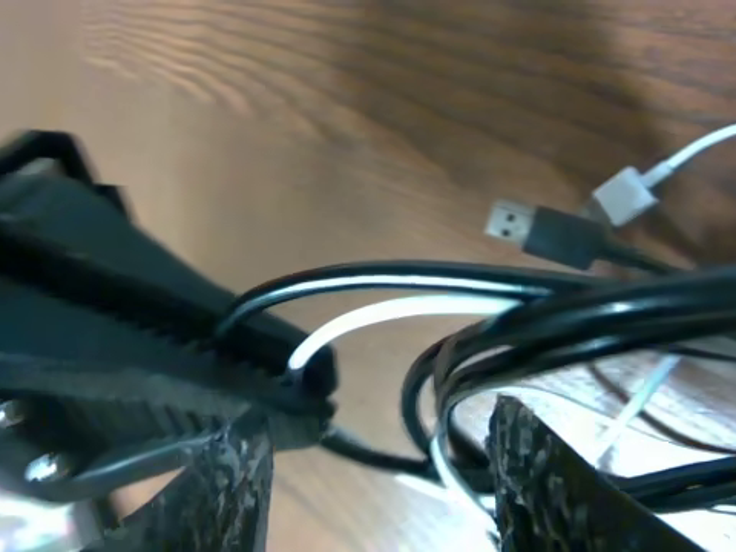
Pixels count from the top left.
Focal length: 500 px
Is the surface at column 379, row 121 farther from the camera than the surface at column 698, row 442?
yes
Is the surface at column 0, row 273 farther from the camera than the surface at column 210, row 244?
no
Is the surface at column 370, row 525 farther from the camera than the surface at column 624, row 502?
yes
